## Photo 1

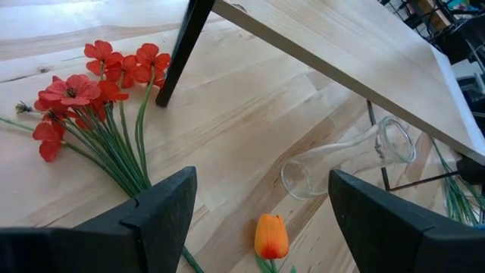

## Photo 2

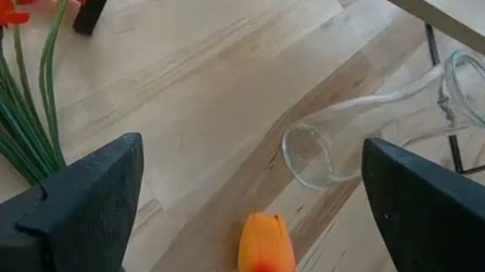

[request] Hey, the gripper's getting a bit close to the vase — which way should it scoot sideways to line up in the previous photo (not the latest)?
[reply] Right
